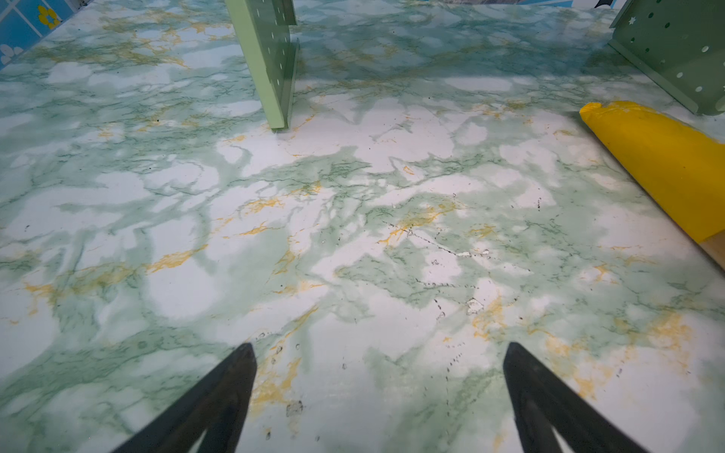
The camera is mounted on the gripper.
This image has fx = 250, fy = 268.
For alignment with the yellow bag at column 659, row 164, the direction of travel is right.
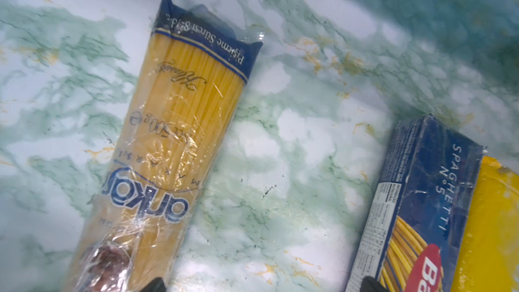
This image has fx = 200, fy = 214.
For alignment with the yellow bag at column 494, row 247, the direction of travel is right.
